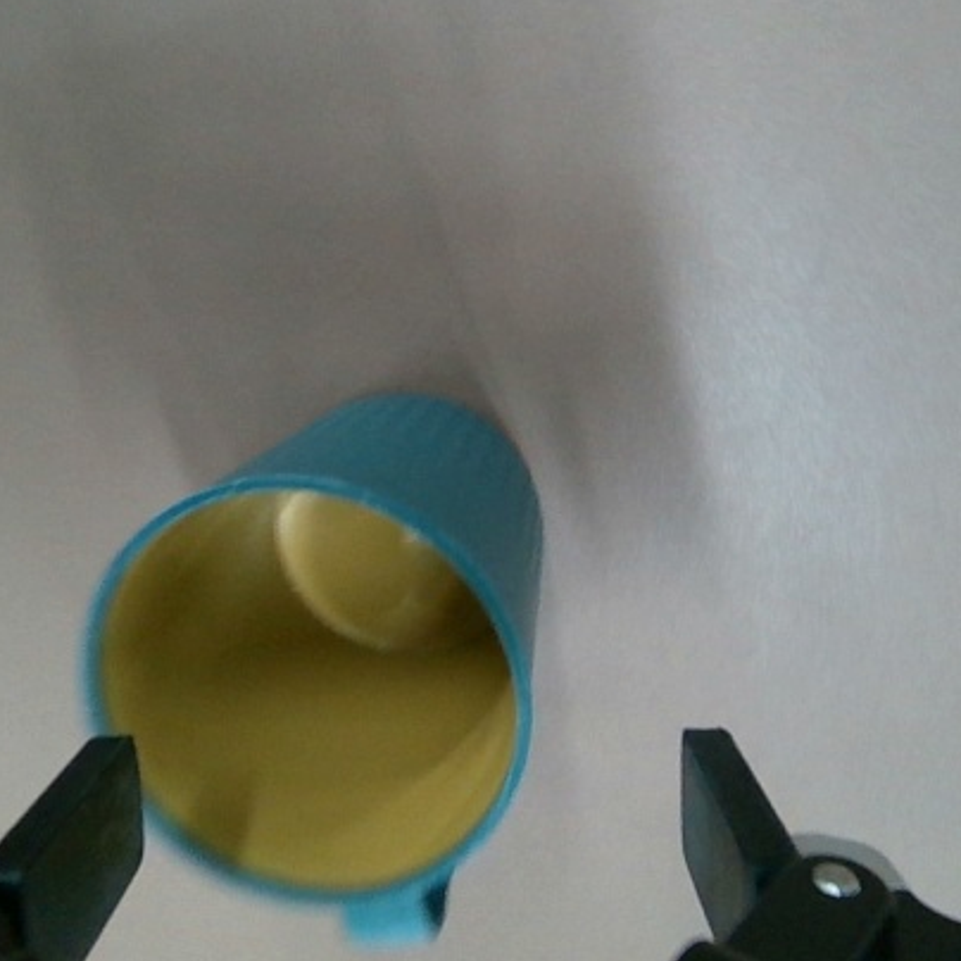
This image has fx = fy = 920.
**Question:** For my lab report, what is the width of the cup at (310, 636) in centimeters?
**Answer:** 8.3

